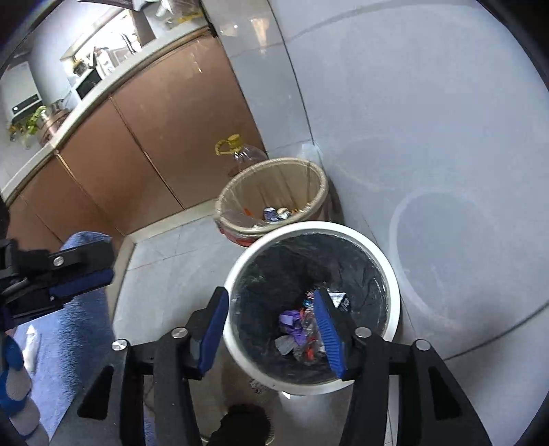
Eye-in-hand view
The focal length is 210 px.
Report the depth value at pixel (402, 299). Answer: 24 centimeters.
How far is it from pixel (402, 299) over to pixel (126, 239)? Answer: 126 centimeters.
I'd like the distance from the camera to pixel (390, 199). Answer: 21 centimeters.
